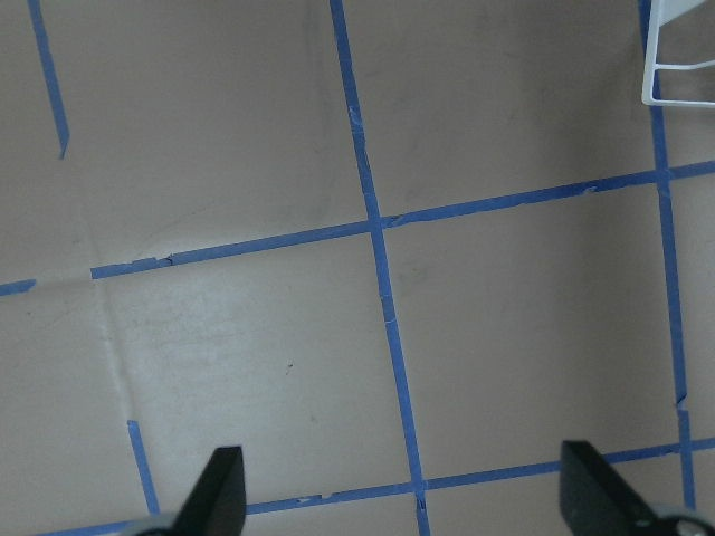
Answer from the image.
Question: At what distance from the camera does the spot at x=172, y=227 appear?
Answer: 0.443 metres

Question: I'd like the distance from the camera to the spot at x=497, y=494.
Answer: 0.467 metres

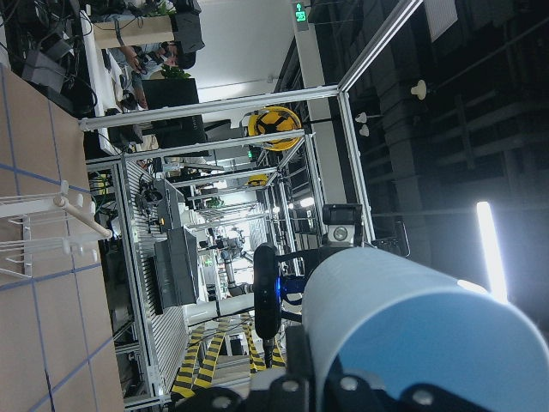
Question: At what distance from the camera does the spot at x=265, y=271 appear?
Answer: 0.369 metres

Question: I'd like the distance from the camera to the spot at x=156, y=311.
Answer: 1.938 metres

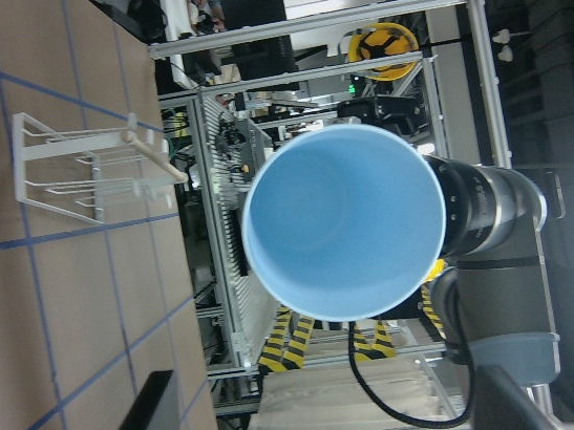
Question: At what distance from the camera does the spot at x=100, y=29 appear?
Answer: 1.036 metres

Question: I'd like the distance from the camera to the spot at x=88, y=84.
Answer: 0.944 metres

